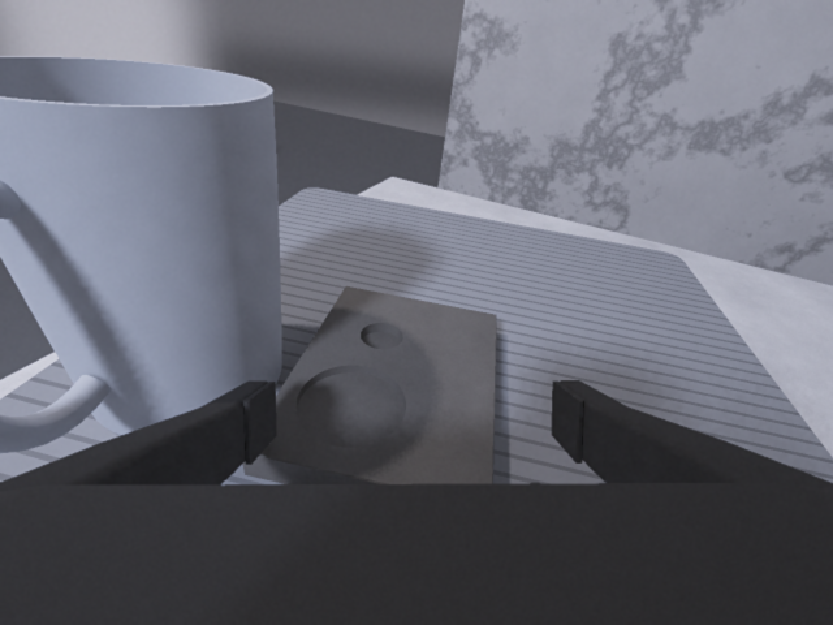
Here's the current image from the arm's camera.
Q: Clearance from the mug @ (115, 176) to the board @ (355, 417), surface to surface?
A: 9mm
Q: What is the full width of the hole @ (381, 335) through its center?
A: 21mm
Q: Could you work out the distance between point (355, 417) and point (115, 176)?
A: 113mm
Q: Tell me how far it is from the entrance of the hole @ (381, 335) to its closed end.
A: 6mm
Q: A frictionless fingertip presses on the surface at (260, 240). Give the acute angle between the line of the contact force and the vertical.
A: 88 degrees
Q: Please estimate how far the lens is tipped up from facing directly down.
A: 56 degrees
